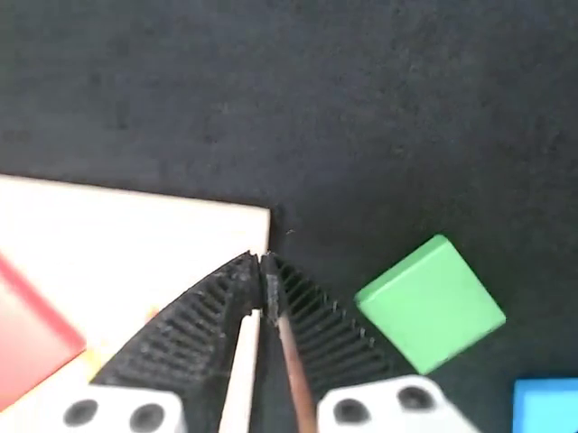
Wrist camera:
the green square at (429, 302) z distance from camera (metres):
0.133
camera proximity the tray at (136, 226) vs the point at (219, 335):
point at (219, 335)
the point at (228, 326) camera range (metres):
0.099
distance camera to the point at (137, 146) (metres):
0.134
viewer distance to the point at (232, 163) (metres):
0.135
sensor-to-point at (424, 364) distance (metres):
0.138
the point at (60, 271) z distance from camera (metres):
0.143
